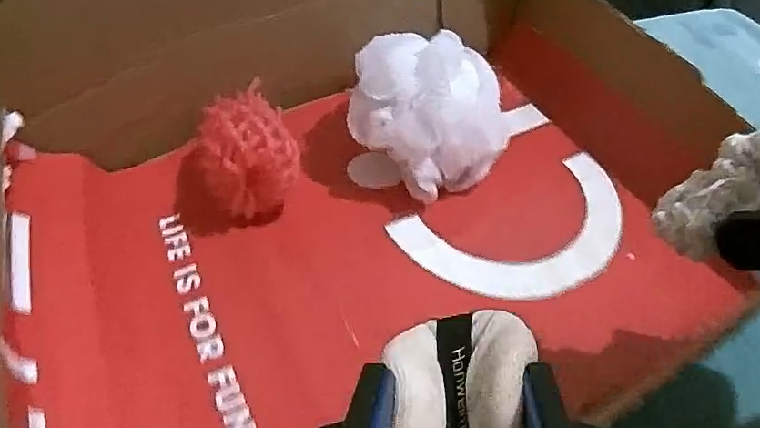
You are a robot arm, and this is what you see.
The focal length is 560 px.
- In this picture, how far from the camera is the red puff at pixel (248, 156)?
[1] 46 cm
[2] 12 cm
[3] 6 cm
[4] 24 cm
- 4
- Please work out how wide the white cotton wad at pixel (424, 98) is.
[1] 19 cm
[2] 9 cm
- 2
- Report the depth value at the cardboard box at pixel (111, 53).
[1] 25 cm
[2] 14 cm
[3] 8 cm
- 1
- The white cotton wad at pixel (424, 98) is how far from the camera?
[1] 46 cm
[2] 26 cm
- 2
